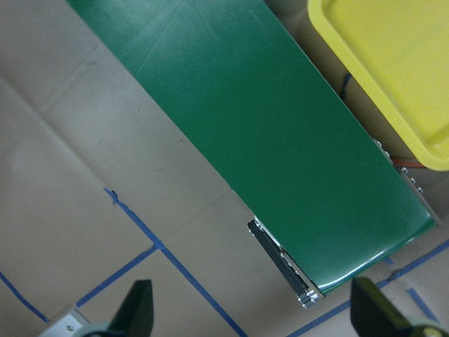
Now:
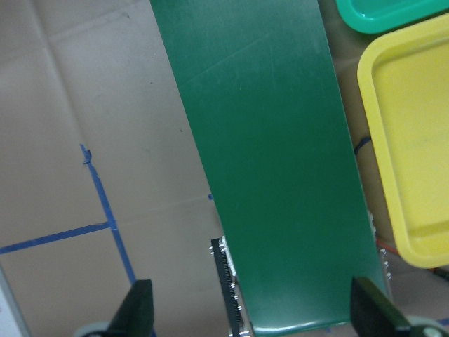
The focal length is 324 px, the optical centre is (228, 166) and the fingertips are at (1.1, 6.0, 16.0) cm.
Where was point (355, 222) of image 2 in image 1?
[366, 154]
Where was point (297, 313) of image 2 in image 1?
[348, 258]
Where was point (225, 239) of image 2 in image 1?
[257, 218]
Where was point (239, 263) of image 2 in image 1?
[278, 233]
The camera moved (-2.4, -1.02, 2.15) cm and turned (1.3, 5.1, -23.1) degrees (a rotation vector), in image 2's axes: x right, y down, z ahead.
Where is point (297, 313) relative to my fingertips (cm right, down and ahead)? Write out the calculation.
Same point in image 1: (348, 258)
Lens distortion: small
Corrected for the turn = (348, 258) rotated by (-1.3, -5.1, 23.1) degrees = (272, 297)
Shift in x = 272 - 297 = -25 px
Pixels from centre = 272 - 228 = 44 px
Depth = (focal length * move right - pixels from centre * move ahead) / shift = (324 * (-2.4) - 44 * 2.15) / (-25) = (-777.6 - 94.6) / (-25) = -872.2 / (-25) = 34.9 cm
Right of the camera = (x - centre x) * depth / focal length = (297 - 228) * 34.9 / 324 = 7.4 cm
Down from the camera = (y - centre y) * depth / focal length = (313 - 166) * 34.9 / 324 = 15.8 cm
Offset = (right, down, depth) - fingertips = (7.4, 15.8, 34.9) - (1.1, 6.0, 16.0) = (6.3, 9.8, 18.9) cm
Between the fingers? no
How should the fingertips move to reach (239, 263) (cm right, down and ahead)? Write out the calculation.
Same point in image 1: (278, 233)
Lens distortion: small
Corrected for the turn = (278, 233) rotated by (-1.3, -5.1, 23.1) degrees = (218, 249)
Shift in x = 218 - 239 = -21 px
Pixels from centre = 218 - 228 = -10 px
Depth = (focal length * move right - pixels from centre * move ahead) / shift = (324 * (-2.4) - (-10) * 2.15) / (-21) = (-777.6 - (-21.5)) / (-21) = -756.1 / (-21) = 36.0 cm
Right of the camera = (x - centre x) * depth / focal length = (239 - 228) * 36.0 / 324 = 1.2 cm
Down from the camera = (y - centre y) * depth / focal length = (263 - 166) * 36.0 / 324 = 10.8 cm
Offset = (right, down, depth) - fingertips = (1.2, 10.8, 36.0) - (1.1, 6.0, 16.0) = (0.1, 4.8, 20.0) cm
Between the fingers? no
